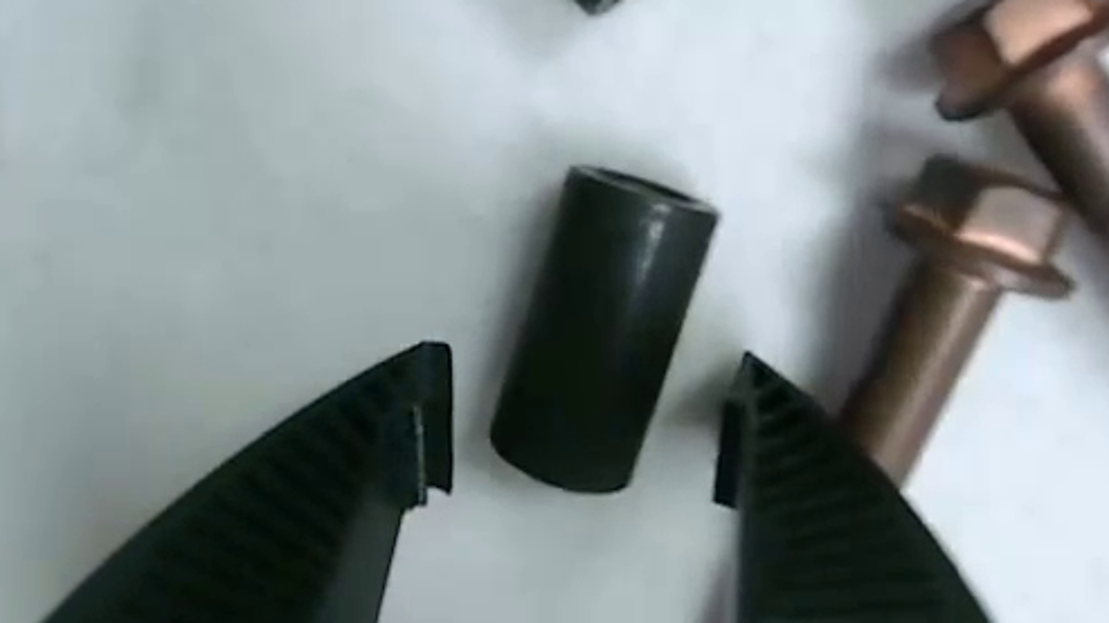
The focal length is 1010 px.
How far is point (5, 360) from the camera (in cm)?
14.4
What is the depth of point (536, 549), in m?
0.130
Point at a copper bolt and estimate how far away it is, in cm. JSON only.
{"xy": [988, 230], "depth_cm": 11.0}
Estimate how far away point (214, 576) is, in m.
0.092
